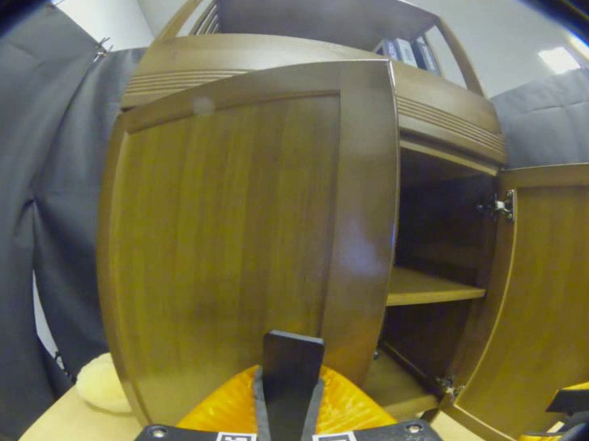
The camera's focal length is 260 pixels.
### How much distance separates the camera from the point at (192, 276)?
around 17.0 cm

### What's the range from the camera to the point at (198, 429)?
around 6.1 cm

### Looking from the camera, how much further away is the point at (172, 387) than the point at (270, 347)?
around 7.1 cm

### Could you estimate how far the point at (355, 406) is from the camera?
around 8.1 cm

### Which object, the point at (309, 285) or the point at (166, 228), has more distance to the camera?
the point at (166, 228)

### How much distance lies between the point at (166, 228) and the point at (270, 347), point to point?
around 12.8 cm

